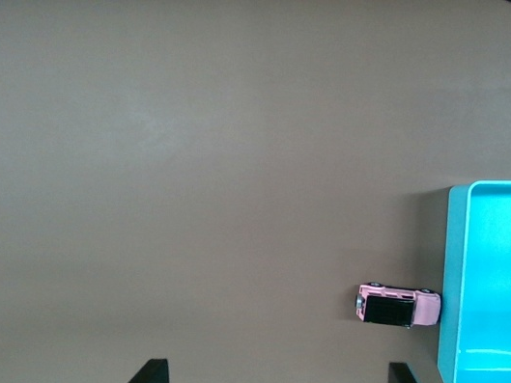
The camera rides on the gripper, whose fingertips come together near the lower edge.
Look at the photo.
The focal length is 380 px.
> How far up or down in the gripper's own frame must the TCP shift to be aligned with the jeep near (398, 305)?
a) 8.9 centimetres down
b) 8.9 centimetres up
a) 8.9 centimetres down
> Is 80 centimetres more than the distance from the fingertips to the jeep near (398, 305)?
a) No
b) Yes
b) Yes
